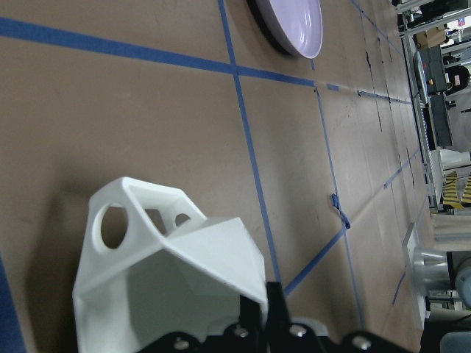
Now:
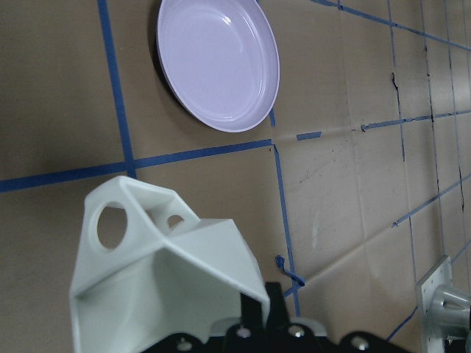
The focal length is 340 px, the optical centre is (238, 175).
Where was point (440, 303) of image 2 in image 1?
[420, 263]
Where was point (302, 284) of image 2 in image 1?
[348, 226]
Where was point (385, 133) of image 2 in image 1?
[369, 103]
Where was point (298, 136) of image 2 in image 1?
[327, 85]
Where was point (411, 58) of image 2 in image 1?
[372, 44]
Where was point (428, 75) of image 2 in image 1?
[382, 62]
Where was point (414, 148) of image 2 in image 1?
[384, 122]
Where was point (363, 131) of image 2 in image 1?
[359, 96]
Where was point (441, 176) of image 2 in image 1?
[400, 152]
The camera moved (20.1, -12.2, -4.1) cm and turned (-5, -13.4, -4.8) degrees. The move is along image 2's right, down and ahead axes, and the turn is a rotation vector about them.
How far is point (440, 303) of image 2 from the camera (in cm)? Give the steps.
In image 1: (420, 263)
Lens distortion: small
With the camera's turn undone = (420, 263) rotated by (5, 13.4, 4.8) degrees = (525, 265)
Parallax in x = 525 − 440 = 85 px
Pixels from centre = 525 − 238 = 287 px
Depth = (focal length × move right − pixels from centre × move ahead) ÷ parallax = (340 × 20.1 − 287 × (-4.1)) ÷ 85 = (6834 − (-1176.7)) ÷ 85 = 8010.7 ÷ 85 = 94.2 cm
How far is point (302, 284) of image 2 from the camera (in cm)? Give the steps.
In image 1: (348, 226)
Lens distortion: small
With the camera's turn undone = (348, 226) rotated by (5, 13.4, 4.8) degrees = (439, 213)
Parallax in x = 439 − 302 = 137 px
Pixels from centre = 439 − 238 = 201 px
Depth = (focal length × move right − pixels from centre × move ahead) ÷ parallax = (340 × 20.1 − 201 × (-4.1)) ÷ 137 = (6834 − (-824.1)) ÷ 137 = 7658.1 ÷ 137 = 55.9 cm
